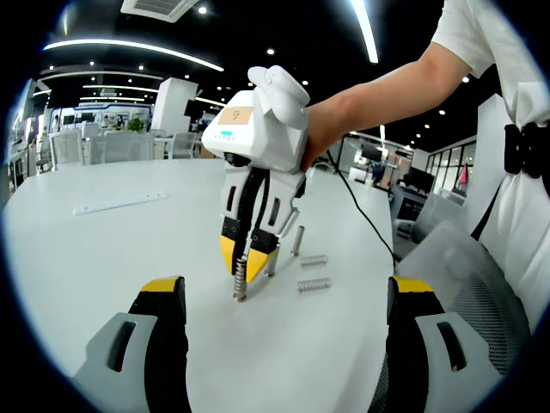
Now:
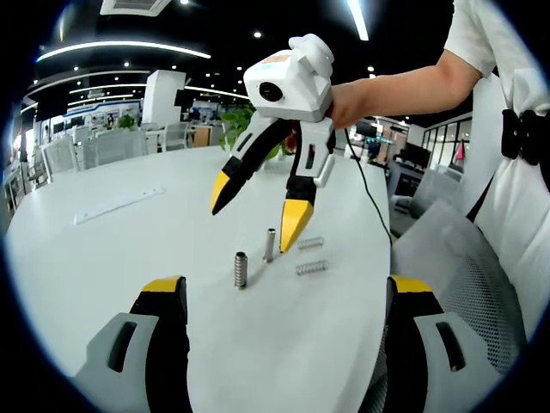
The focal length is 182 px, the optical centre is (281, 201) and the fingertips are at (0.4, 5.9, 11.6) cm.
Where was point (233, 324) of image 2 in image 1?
[230, 335]
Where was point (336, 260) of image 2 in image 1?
[338, 278]
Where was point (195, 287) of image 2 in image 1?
[193, 293]
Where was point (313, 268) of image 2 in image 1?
[315, 285]
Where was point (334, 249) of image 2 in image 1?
[337, 268]
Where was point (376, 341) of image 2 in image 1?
[377, 355]
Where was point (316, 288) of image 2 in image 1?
[317, 305]
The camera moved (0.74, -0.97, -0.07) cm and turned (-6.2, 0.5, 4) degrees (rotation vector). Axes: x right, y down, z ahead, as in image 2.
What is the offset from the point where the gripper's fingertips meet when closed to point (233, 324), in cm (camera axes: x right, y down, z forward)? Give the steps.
Same point in image 1: (230, 335)
Lens distortion: too large to triangulate
Depth ≈ 16.7 cm
Right of the camera ≈ -5.5 cm
Down from the camera ≈ 14.1 cm
Offset = (right, down, depth) − fingertips = (-5.5, 14.1, 16.7) − (0.4, 5.9, 11.6) = (-5.9, 8.2, 5.1) cm
Between the fingers? no
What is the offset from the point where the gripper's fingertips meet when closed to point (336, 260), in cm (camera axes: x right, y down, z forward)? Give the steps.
Same point in image 1: (338, 278)
Lens distortion: small
With the camera's turn undone = (338, 278) rotated by (6.2, -0.5, -4) degrees = (339, 252)
Shift in y = 252 − 260 = -8 px, too small to triangulate
Depth ≈ 30.3 cm
Right of the camera ≈ 9.8 cm
Down from the camera ≈ 10.5 cm
Offset = (right, down, depth) − fingertips = (9.8, 10.5, 30.3) − (0.4, 5.9, 11.6) = (9.4, 4.6, 18.7) cm
Between the fingers? no
